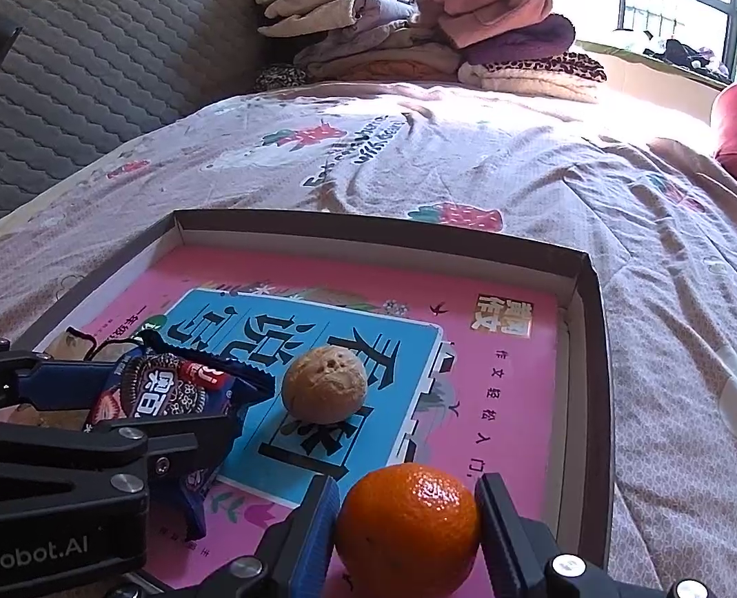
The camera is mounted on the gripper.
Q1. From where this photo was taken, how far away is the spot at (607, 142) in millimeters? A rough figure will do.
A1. about 502 millimeters

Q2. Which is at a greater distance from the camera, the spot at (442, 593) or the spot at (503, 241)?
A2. the spot at (503, 241)

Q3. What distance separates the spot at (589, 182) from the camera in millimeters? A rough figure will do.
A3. about 380 millimeters

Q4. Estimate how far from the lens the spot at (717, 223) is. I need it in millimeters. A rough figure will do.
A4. about 324 millimeters

